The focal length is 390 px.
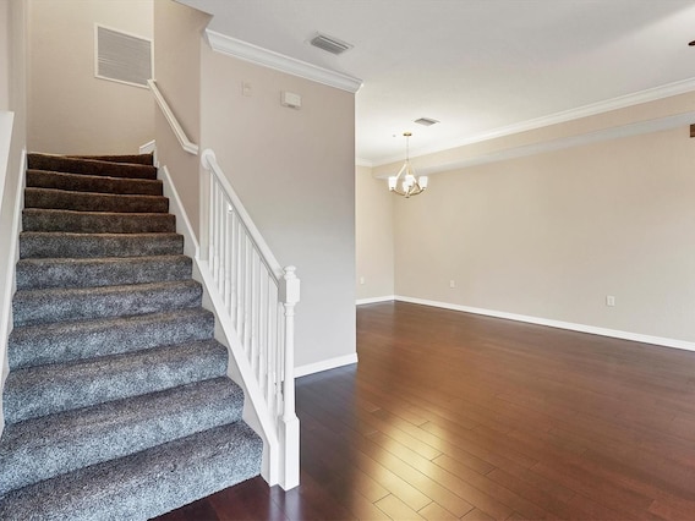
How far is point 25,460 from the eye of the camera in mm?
1590

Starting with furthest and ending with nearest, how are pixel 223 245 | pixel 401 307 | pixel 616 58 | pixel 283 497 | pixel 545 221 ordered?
1. pixel 401 307
2. pixel 545 221
3. pixel 616 58
4. pixel 223 245
5. pixel 283 497

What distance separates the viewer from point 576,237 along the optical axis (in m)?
5.12

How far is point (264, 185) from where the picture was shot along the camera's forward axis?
3.27 metres

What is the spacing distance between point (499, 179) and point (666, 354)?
3162mm

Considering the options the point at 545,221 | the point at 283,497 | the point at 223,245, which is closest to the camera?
the point at 283,497

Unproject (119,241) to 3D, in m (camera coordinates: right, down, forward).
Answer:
(-1.67, -0.14, 2.84)

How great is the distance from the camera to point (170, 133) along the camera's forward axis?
351 centimetres

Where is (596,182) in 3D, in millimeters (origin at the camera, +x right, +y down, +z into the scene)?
(3199, -997, 4904)

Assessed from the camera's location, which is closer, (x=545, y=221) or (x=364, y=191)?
(x=545, y=221)

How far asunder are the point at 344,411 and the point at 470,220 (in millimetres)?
4604

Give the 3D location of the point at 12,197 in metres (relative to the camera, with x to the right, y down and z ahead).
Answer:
(-1.98, -0.37, 2.31)

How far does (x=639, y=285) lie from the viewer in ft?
14.9

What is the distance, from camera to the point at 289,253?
340 centimetres

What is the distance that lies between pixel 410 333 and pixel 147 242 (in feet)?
10.9

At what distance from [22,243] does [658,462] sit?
401cm

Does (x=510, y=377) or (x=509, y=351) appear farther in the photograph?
(x=509, y=351)

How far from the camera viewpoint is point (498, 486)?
1906mm

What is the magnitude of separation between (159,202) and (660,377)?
15.4ft

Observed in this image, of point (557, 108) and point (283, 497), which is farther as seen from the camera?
point (557, 108)

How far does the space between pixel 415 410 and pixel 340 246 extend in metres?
1.65

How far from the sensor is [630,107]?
13.4ft

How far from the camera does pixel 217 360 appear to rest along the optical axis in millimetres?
2315
